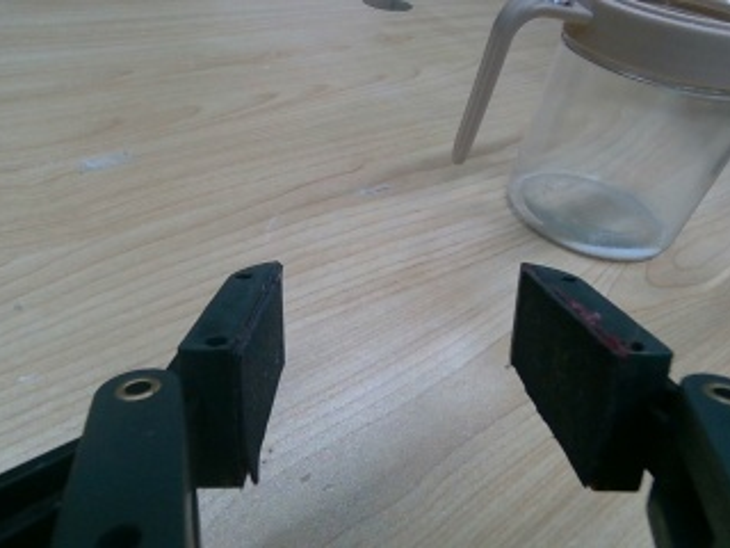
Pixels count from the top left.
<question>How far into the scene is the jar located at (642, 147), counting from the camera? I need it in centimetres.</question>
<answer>19 centimetres</answer>
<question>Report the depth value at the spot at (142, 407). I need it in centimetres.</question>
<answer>6 centimetres</answer>
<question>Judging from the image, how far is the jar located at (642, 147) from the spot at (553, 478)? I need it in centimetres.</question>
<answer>12 centimetres</answer>
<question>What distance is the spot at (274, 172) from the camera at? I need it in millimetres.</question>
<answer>237 millimetres</answer>
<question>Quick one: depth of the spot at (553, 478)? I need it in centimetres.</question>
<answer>14 centimetres</answer>
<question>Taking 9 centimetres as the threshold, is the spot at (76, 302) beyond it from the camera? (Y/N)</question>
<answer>Y</answer>
